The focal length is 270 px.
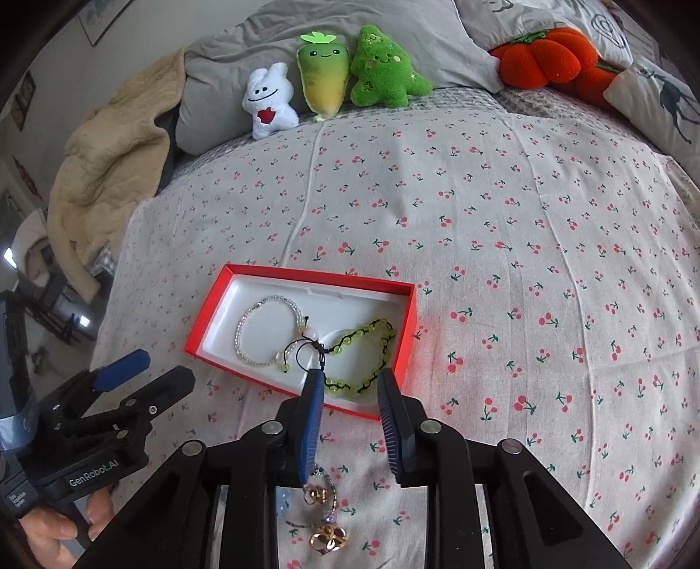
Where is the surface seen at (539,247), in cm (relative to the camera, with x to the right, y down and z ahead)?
(18.7, -5.9, 21.7)

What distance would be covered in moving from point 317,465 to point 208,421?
118 millimetres

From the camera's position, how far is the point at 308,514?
0.162 metres

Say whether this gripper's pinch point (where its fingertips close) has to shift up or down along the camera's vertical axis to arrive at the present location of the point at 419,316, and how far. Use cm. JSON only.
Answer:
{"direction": "up", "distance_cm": 2.9}

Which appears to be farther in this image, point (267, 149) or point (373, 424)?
point (267, 149)

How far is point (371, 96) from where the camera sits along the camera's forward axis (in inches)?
16.16

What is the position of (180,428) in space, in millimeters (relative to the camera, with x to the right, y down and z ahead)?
(-178, 127, 220)

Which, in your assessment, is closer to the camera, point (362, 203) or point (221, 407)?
point (221, 407)

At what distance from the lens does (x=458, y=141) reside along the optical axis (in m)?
0.285

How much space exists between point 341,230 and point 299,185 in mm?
124

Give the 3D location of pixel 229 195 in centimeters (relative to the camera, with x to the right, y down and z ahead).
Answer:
(-19.8, -18.1, 37.8)

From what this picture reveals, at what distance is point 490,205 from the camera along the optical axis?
10.07 inches

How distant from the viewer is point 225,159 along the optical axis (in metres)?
0.410

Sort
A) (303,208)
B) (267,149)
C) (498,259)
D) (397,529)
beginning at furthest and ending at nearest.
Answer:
1. (267,149)
2. (303,208)
3. (498,259)
4. (397,529)

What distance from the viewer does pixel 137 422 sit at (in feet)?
0.300

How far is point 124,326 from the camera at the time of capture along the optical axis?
0.347 meters

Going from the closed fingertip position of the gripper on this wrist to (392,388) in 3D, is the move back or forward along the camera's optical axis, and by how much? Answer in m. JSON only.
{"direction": "back", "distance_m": 0.033}

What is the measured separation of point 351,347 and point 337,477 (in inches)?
3.96

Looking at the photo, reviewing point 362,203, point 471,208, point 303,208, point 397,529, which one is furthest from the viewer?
point 303,208

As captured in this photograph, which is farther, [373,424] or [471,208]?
[471,208]

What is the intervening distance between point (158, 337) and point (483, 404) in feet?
1.243

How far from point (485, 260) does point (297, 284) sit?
0.167 meters

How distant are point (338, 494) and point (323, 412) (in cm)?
6.8

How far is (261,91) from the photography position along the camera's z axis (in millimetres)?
415

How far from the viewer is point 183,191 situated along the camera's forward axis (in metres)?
0.427

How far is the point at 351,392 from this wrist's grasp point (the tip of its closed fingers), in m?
0.047

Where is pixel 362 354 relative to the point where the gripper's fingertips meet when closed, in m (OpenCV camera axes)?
(0.006, -0.004, 0.055)
